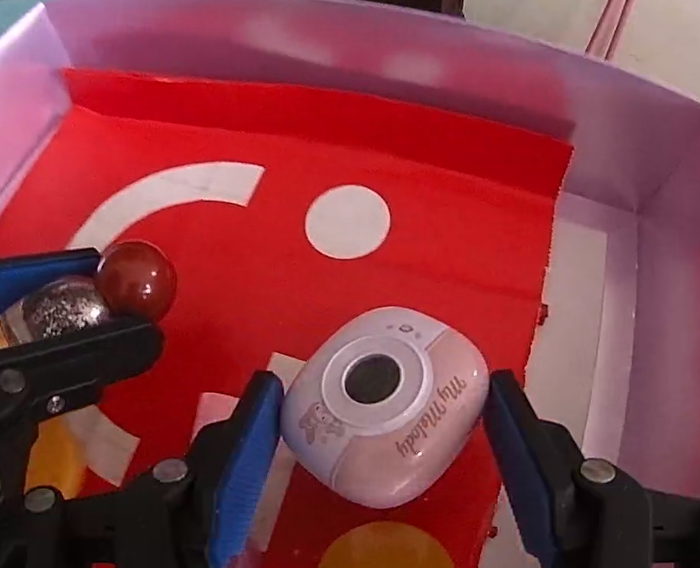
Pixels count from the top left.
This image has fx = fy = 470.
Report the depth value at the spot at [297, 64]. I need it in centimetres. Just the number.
16.8
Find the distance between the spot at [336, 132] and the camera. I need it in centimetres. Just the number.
18.3
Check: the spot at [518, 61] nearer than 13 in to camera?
yes
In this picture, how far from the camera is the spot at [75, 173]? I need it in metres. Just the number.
0.200
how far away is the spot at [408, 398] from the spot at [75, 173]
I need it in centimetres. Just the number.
19.5
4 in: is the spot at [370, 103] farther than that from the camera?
yes
